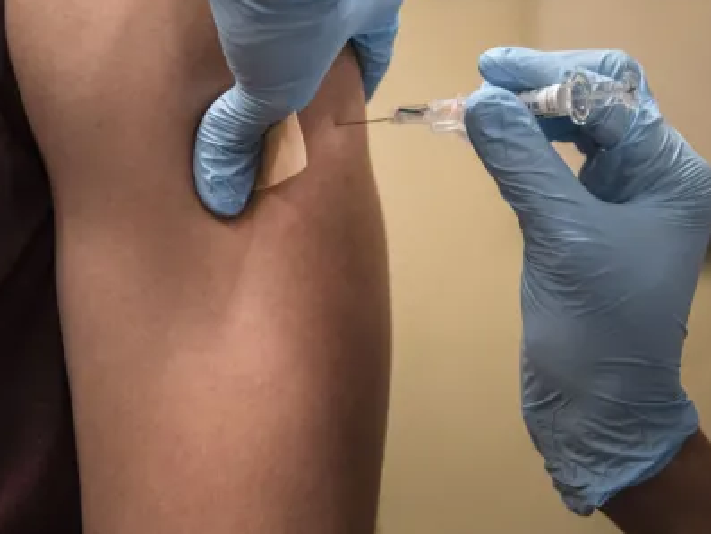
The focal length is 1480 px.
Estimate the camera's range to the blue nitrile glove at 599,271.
571 mm
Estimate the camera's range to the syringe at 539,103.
586 mm
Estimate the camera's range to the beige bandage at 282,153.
596 mm
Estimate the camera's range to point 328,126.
619 mm
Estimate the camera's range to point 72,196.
585 mm
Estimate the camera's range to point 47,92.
568 mm
